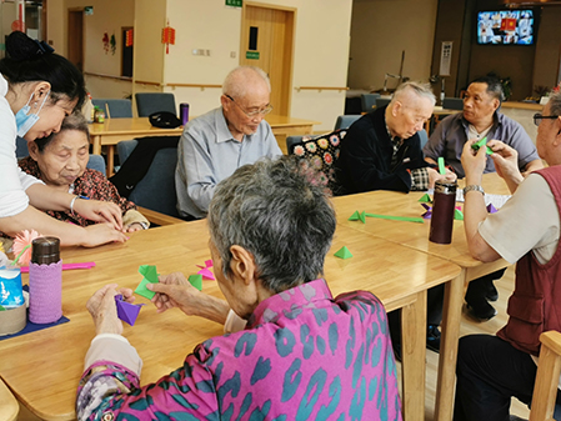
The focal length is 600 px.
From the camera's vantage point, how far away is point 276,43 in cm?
973

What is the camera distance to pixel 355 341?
101cm

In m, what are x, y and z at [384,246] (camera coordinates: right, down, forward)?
(0.38, 0.13, 2.23)

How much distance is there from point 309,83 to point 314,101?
37cm

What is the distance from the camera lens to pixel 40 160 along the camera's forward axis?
7.42 feet

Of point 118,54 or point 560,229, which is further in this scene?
point 118,54

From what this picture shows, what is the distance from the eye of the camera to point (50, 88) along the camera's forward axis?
1767 mm

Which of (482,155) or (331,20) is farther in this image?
(331,20)

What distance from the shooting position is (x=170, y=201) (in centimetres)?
306

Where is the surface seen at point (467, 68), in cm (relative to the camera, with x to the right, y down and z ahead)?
(363, -276, 1191)

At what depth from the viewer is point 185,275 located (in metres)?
1.78

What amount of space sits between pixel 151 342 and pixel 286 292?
1.59 feet

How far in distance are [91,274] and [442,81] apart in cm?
1137

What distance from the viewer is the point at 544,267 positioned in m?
1.84

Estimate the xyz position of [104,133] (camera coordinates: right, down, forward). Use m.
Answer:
(-1.39, -0.61, 4.72)

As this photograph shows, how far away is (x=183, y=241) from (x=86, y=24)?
10.9 meters

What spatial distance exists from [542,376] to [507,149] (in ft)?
4.77

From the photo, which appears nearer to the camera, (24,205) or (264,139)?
(24,205)

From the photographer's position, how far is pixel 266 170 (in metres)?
1.09

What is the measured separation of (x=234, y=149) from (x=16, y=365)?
1911 mm

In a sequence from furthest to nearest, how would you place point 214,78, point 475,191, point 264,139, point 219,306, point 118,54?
1. point 118,54
2. point 214,78
3. point 264,139
4. point 475,191
5. point 219,306

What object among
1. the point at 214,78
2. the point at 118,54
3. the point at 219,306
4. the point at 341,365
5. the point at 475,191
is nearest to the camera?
the point at 341,365

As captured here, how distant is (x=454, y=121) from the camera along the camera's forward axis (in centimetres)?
406
